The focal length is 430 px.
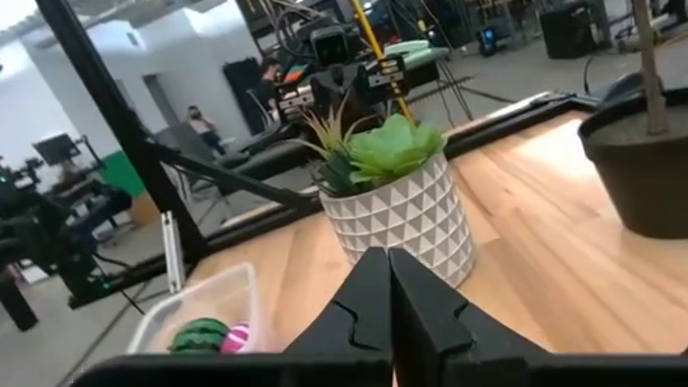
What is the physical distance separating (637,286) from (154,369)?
38.0 cm

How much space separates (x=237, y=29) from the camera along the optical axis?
188.51 inches

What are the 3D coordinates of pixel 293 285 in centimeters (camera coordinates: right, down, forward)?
(-6.6, 12.1, 55.9)

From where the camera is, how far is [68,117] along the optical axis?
4.21 m

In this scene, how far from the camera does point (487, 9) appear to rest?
504.7 cm

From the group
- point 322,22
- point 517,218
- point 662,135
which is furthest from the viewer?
point 322,22

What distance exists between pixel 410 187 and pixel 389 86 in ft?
0.82

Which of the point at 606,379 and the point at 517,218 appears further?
the point at 517,218

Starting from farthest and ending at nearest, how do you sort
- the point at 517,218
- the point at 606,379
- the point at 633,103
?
the point at 517,218 > the point at 633,103 > the point at 606,379

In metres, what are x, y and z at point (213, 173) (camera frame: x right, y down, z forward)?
(-0.240, -0.038, 0.791)

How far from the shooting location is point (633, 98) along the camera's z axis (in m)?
0.41

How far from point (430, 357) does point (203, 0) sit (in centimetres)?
531.9

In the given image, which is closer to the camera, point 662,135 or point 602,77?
point 662,135

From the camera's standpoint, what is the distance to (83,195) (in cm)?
88.5

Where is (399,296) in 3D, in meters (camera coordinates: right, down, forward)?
(0.011, 0.020, 0.084)

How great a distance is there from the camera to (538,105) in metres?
0.80

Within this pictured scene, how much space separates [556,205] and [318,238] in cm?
35.4

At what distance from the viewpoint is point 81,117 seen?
422.5 cm

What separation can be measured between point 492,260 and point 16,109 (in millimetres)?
4906

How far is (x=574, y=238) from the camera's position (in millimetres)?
404

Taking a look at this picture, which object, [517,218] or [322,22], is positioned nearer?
[517,218]

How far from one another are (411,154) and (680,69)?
11.588 feet

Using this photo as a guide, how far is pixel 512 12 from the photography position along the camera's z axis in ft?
16.31
